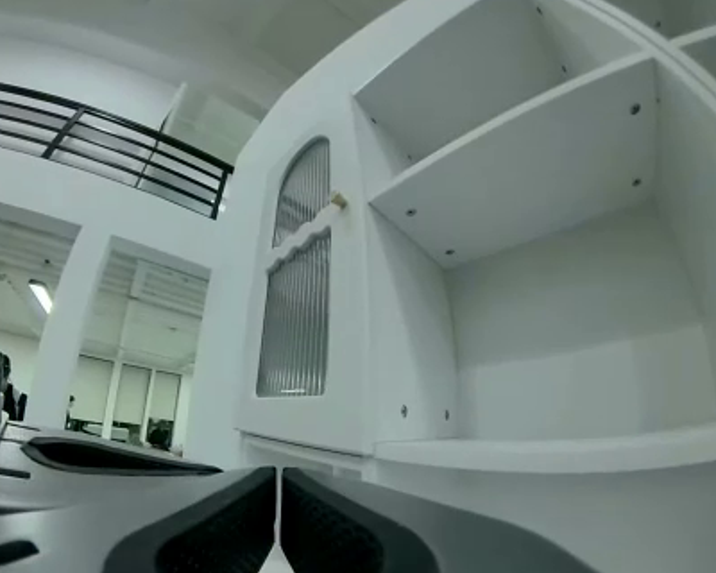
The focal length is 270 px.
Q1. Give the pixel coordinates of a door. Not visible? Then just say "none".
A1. x=298, y=294

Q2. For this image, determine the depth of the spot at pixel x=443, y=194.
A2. 37.5 centimetres.

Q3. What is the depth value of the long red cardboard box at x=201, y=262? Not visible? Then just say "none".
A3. none

